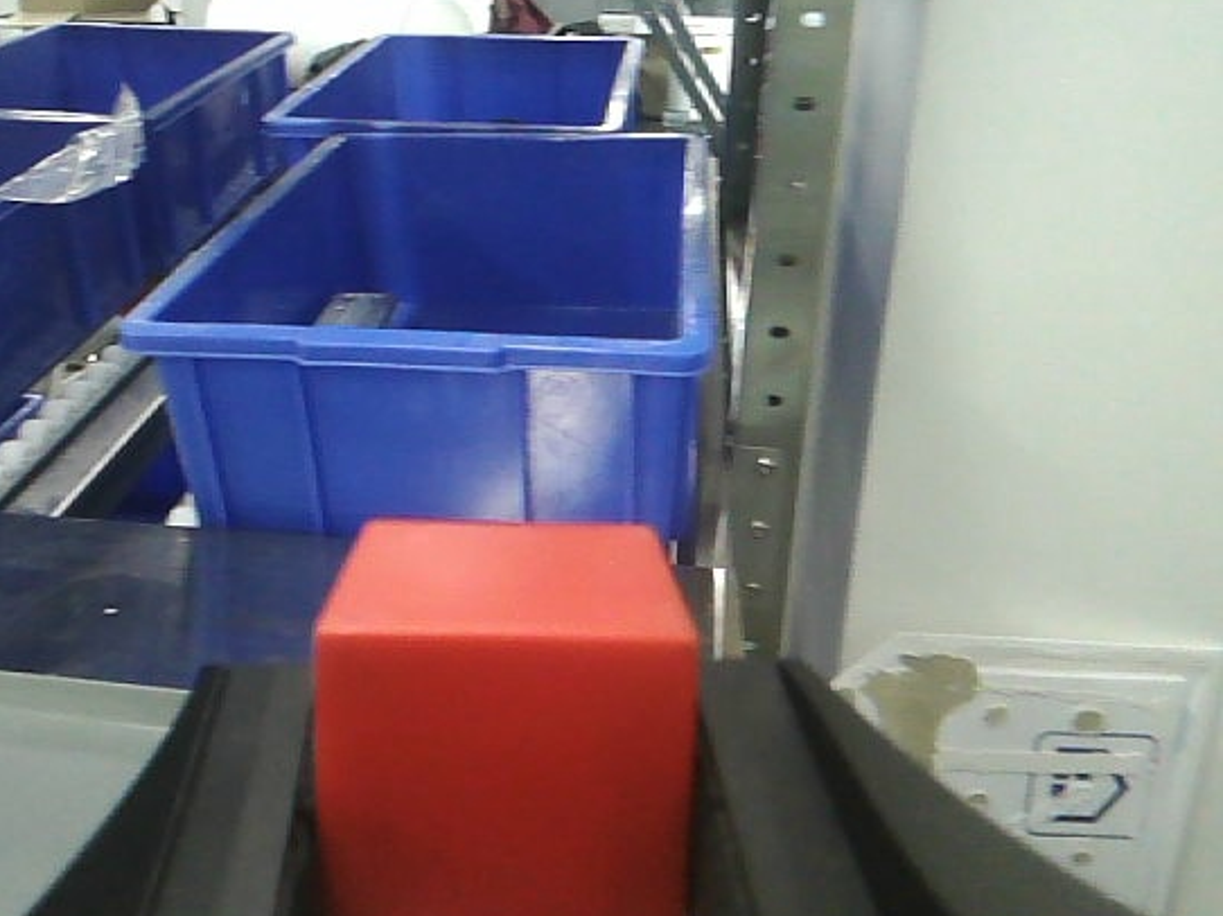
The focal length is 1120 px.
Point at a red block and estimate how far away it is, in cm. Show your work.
Location: (508, 666)
Endpoints: (316, 744), (693, 752)
Span in the image = √((693 - 316)² + (752 - 744)²) = 377 px
Physical span ≈ 3.2 cm
Depth = focal length × physical span / span in the image = 1120 × 3.2 / 377 = 9.5 cm
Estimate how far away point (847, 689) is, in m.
0.87
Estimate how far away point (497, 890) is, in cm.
10.1
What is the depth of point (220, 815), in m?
0.09
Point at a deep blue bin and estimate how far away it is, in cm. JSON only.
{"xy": [407, 84], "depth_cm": 145.4}
